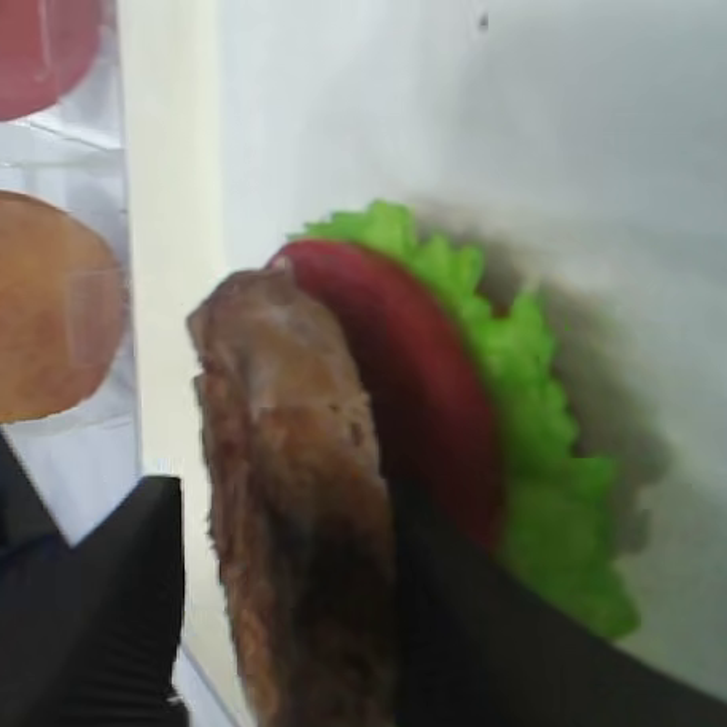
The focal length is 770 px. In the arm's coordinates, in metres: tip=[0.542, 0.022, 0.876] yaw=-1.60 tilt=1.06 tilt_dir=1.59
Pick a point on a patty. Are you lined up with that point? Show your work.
Patty: pixel (291, 524)
Going straight down, the gripper lands at: (406, 478)
Error right in the picture ~ 0.014 m, after correcting for the viewing angle (in raw pixels, the point is left of the landing spot)
Error up in the picture ~ 0.009 m, after correcting for the viewing angle (in raw pixels, the point is below the landing spot)
Picture right, in the arm's axes = (cos(yaw), sin(yaw)) = (cos(-1.60), sin(-1.60)) = (-0.029, -1.000)
Picture up, in the arm's axes = (-sin(yaw), cos(yaw)) = (1.000, -0.029)
Move = error right * picture right + error up * picture up = 0.014 * (-0.029, -1.000) + 0.009 * (1.000, -0.029) = (0.009, -0.014) m
Goal = tip + move = (0.542, 0.022) + (0.009, -0.014) = (0.551, 0.008) m
Length of the move = sqrt(0.009**2 + (-0.014)**2) = 0.017 m
Lined up (within 0.02 m)? 0.017 < 0.02, so yes
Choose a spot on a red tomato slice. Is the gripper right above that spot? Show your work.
Red tomato slice: pixel (414, 380)
Going straight down, the gripper lands at: (406, 478)
Error right in the picture ~ -0.001 m
Error up in the picture ~ 0.017 m
Picture right, in the arm's axes = (cos(yaw), sin(yaw)) = (cos(-1.60), sin(-1.60)) = (-0.029, -1.000)
Picture up, in the arm's axes = (-sin(yaw), cos(yaw)) = (1.000, -0.029)
Move = error right * picture right + error up * picture up = -0.001 * (-0.029, -1.000) + 0.017 * (1.000, -0.029) = (0.017, 0.001) m
Goal = tip + move = (0.542, 0.022) + (0.017, 0.001) = (0.559, 0.023) m
Length of the move = sqrt(0.017**2 + 0.001**2) = 0.017 m
Lined up (within 0.02 m)? 0.017 < 0.02, so yes
